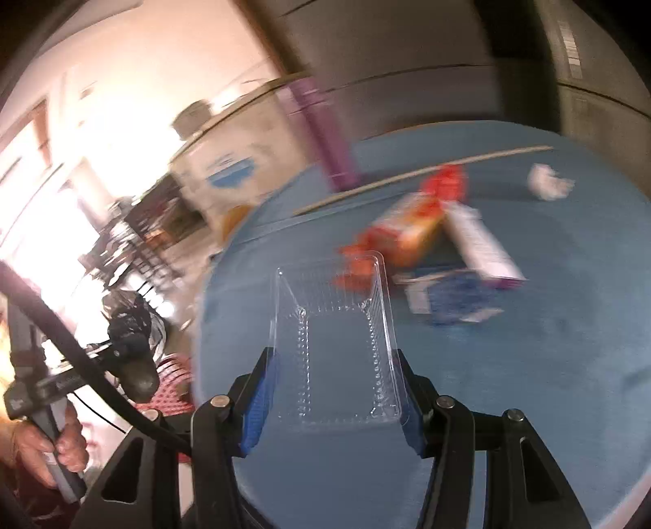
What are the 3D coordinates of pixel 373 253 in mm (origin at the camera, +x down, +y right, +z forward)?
(-38, 49, 276)

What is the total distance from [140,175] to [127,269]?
6.112 ft

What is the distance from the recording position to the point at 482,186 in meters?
0.303

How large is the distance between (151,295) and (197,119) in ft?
5.992

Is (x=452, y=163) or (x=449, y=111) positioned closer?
(x=452, y=163)

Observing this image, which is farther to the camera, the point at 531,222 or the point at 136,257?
the point at 136,257

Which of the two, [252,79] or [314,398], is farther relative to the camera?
[252,79]

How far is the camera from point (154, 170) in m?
2.423

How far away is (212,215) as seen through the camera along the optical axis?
1601mm

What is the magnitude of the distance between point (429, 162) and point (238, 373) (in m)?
0.464

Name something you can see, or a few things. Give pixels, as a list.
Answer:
- clear plastic tray (338,338)

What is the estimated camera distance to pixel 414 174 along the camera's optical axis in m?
0.386

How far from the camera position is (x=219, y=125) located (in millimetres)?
943

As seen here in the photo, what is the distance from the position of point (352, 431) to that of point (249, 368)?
143mm

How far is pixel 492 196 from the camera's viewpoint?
0.282 meters

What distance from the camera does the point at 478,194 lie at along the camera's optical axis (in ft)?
0.966

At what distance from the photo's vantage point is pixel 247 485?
175mm

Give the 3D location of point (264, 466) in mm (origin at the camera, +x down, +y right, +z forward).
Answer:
(168, -62, 185)
